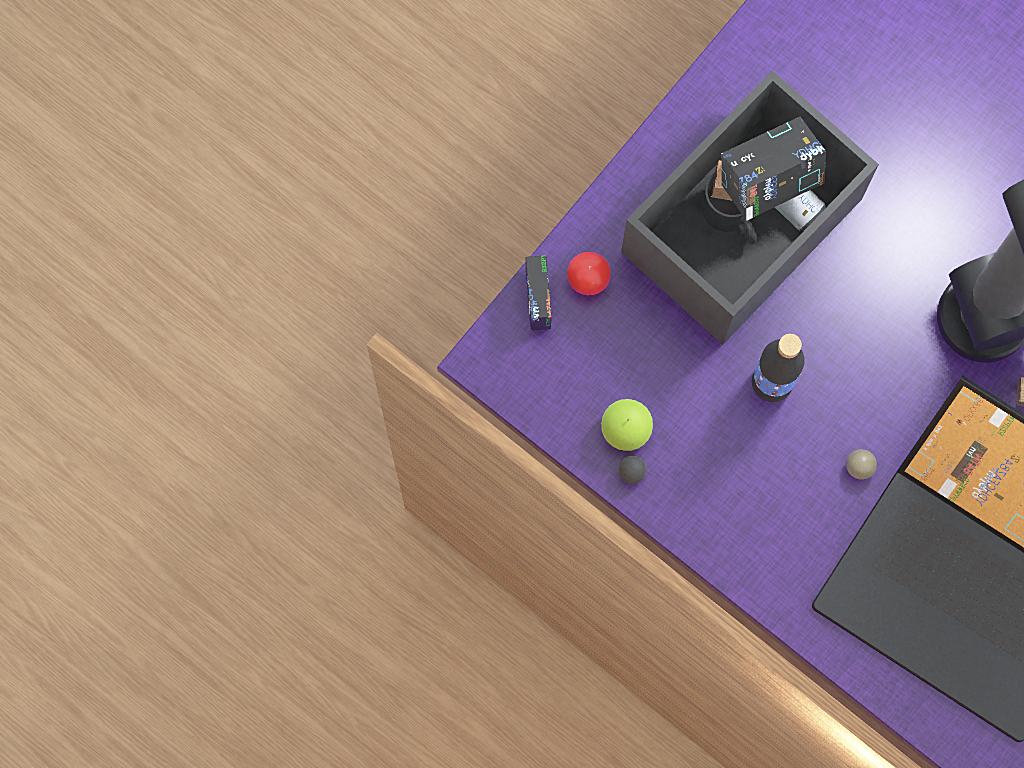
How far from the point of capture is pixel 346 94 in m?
4.51

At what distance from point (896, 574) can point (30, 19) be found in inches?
77.06

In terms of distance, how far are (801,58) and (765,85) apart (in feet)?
0.69

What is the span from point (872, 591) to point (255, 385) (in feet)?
4.32

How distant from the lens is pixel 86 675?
428.3cm

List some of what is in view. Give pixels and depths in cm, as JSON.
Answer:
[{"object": "box", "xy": [538, 292], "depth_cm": 356.2}]

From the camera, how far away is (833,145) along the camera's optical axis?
139.60 inches

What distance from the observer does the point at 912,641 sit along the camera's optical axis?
3517mm

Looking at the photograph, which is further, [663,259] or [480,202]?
[480,202]

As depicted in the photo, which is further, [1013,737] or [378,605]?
[378,605]

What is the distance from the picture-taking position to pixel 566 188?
4471mm

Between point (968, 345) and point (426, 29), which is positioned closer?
point (968, 345)

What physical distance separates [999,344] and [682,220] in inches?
19.18

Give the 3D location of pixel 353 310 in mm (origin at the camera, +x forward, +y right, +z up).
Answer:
(4422, -278, 129)

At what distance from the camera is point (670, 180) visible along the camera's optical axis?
349.6cm

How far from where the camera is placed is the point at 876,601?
3.53 metres

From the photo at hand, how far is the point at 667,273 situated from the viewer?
11.625 ft

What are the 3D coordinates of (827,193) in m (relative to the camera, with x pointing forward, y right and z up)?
(3.666, 0.459, 0.277)
